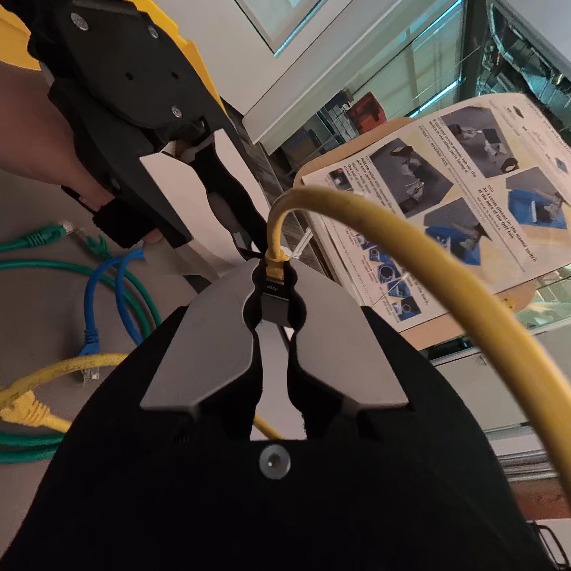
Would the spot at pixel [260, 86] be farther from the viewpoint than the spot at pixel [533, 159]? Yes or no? yes
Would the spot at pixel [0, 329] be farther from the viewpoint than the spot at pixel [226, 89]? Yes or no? no
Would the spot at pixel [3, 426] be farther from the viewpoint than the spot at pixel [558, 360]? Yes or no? no
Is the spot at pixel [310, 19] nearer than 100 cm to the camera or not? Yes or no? no
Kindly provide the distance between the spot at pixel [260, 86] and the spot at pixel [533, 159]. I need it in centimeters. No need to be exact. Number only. 346
